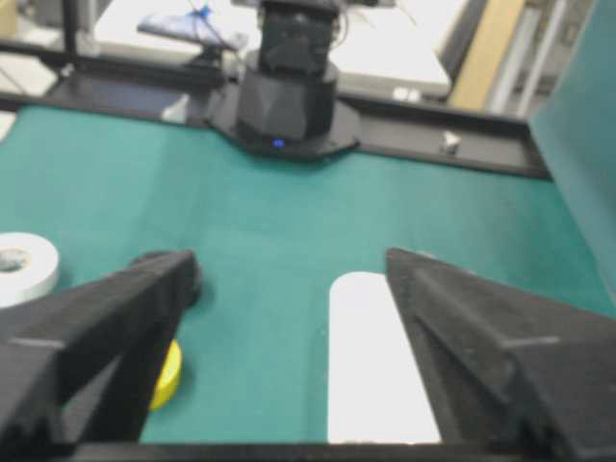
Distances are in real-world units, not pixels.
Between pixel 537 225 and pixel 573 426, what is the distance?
0.708 metres

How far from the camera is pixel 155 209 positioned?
25.22 inches

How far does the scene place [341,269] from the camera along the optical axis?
2.000ft

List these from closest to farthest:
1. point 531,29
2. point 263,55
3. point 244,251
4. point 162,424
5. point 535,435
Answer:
point 535,435 → point 162,424 → point 244,251 → point 263,55 → point 531,29

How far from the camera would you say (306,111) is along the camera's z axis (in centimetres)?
75.0

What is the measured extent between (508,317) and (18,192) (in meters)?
0.621

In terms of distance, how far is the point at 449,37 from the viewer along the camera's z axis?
2.545 meters

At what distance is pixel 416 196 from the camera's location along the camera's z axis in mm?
750

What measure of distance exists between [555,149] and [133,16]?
2.781 ft

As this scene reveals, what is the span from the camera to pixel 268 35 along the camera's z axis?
0.712m

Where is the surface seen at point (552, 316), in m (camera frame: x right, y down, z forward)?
(0.039, 0.012, 0.098)

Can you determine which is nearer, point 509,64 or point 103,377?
point 103,377

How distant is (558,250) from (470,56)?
2271 millimetres

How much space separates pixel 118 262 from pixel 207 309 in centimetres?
9.9

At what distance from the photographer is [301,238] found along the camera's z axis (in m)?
0.641

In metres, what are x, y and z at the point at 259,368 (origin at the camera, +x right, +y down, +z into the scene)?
(-0.037, 0.100, 0.489)

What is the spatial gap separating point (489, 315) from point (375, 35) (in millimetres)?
1553

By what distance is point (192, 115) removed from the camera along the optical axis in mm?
826

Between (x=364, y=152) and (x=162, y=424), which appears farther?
(x=364, y=152)

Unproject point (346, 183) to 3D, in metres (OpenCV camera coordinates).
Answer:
(0.048, -0.068, 0.748)

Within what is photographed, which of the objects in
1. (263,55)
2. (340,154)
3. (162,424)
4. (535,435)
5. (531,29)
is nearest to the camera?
(535,435)

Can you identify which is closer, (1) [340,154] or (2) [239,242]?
(2) [239,242]

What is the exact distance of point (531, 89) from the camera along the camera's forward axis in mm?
2845
